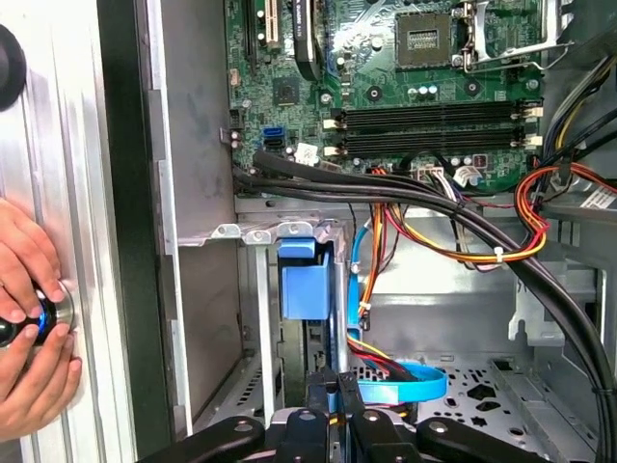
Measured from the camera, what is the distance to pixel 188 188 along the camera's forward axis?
0.831 feet

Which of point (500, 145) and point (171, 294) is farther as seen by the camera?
point (500, 145)

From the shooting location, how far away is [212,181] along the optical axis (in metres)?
0.29

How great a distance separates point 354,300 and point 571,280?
0.19m

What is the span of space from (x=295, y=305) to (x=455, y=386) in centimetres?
18.7

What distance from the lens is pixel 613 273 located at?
0.683 feet

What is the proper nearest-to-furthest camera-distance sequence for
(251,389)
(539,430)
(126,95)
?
1. (126,95)
2. (539,430)
3. (251,389)

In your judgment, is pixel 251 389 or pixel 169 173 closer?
pixel 169 173

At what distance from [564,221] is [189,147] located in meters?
0.26

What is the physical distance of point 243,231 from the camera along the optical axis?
187 mm

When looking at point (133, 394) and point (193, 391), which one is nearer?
point (133, 394)

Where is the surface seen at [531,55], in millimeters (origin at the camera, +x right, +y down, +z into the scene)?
(163, -131, 275)

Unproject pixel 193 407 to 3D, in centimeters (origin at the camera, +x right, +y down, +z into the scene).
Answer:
(-6.9, 10.3, 22.8)

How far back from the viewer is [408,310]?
33.6 cm

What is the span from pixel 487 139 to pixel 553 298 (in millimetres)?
136

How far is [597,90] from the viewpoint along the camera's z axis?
26.7 cm

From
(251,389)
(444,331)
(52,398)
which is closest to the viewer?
(251,389)

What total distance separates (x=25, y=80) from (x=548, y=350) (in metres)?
0.52

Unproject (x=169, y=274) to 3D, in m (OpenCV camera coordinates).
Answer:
(-0.067, 0.019, 0.183)

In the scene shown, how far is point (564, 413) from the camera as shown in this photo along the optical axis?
0.26m

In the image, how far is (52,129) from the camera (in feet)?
1.21

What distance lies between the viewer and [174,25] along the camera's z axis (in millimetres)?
237

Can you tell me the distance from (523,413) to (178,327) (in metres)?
0.23
